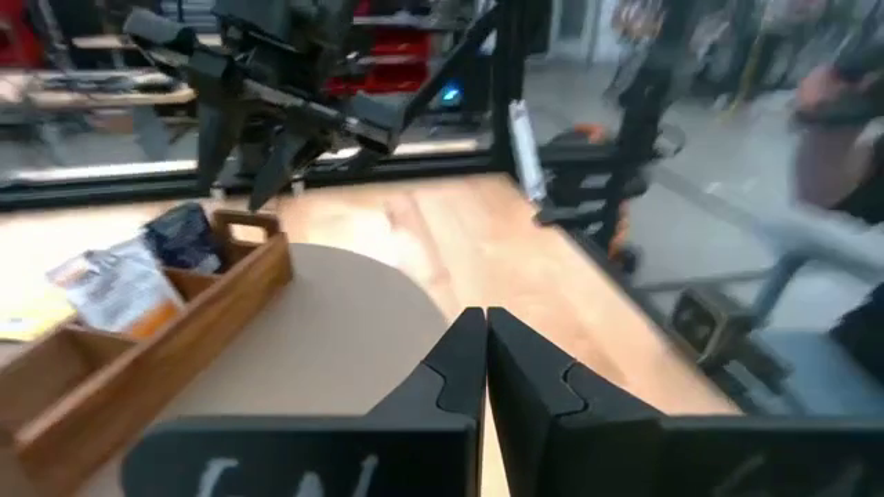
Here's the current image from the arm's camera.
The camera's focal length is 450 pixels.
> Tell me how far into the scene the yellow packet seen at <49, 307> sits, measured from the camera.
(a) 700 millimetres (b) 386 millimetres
b
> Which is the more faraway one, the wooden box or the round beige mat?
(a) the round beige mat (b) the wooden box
a
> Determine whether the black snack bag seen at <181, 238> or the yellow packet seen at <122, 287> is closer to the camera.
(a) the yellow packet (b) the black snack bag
a
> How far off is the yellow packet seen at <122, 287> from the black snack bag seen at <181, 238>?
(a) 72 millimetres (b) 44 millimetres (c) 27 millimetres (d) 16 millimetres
a
